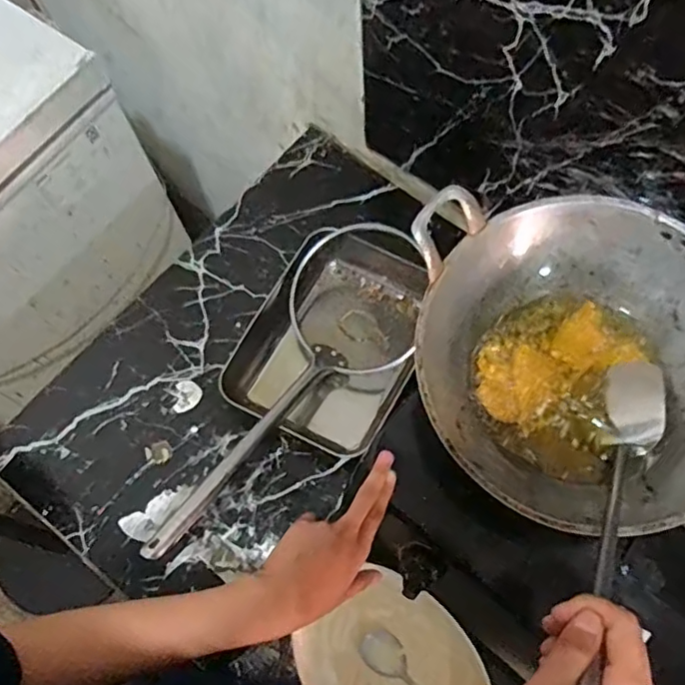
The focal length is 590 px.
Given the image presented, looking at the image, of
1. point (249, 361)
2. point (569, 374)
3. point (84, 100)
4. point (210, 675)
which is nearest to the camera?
point (210, 675)

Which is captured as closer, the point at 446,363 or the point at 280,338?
the point at 446,363

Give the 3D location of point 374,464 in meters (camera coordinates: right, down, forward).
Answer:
(0.032, 0.119, 0.543)

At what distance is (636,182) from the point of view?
0.55 metres

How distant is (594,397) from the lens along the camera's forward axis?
0.53 meters

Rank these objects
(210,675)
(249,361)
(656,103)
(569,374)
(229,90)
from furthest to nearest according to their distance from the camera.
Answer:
(229,90), (249,361), (569,374), (656,103), (210,675)

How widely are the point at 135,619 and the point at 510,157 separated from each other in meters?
0.56

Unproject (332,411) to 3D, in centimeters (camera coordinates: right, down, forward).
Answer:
(-1.1, 9.2, 72.3)

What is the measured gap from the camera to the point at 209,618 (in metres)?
0.42

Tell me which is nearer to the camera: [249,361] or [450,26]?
[450,26]

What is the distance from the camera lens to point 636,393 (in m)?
0.63

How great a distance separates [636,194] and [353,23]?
1.141ft

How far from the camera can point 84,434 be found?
712 millimetres

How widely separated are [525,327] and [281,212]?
40.3 centimetres

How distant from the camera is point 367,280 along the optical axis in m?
0.77

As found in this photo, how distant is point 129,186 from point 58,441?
0.48m

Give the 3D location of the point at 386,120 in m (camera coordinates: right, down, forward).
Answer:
(0.056, -0.253, 0.757)

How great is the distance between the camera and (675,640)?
18.40 inches

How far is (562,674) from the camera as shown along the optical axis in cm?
28.1

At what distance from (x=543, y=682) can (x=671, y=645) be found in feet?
0.91

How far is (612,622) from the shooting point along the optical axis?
29.6 centimetres

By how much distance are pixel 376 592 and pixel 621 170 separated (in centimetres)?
47.6

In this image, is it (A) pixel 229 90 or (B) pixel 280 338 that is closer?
(B) pixel 280 338
